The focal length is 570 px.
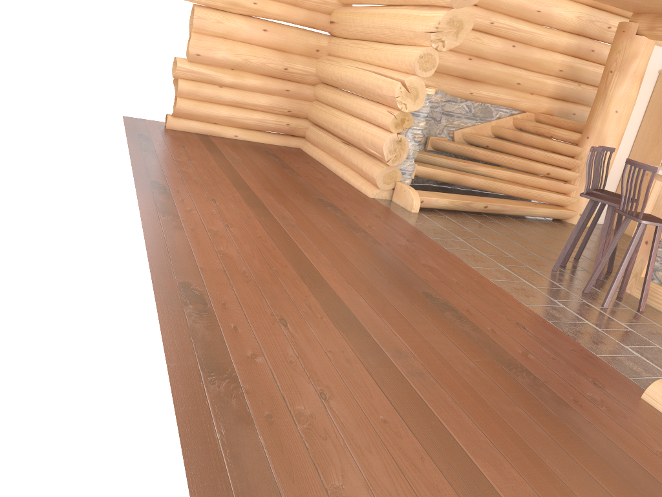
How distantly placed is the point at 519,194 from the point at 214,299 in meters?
5.95

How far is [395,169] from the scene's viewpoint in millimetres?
7556

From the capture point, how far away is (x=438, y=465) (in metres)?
2.63

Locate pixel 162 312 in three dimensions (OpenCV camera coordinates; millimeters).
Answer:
(-1020, 386, 3474)

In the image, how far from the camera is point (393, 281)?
4776mm

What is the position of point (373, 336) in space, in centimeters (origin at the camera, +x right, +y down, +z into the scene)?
(28, 57, 375)

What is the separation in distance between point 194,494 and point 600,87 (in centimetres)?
830

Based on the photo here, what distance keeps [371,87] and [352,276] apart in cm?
389

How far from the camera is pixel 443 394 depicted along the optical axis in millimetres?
3233

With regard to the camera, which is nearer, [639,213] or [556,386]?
[556,386]

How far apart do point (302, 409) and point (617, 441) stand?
69.0 inches

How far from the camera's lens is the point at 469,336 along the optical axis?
13.3 feet

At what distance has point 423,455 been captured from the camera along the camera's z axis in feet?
8.78

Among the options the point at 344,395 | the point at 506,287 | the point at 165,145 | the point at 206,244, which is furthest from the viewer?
the point at 165,145

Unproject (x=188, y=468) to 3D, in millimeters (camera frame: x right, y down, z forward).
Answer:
(-571, 879, 2295)

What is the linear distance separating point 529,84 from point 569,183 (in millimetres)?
1749

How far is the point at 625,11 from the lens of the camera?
30.6 feet

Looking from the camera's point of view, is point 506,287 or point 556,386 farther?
point 506,287

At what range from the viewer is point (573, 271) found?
6.20 m

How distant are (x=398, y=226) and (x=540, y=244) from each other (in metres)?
1.92

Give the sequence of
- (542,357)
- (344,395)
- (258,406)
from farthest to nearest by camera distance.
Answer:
1. (542,357)
2. (344,395)
3. (258,406)

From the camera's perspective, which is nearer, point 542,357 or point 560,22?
point 542,357

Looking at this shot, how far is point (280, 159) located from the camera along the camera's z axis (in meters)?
8.85
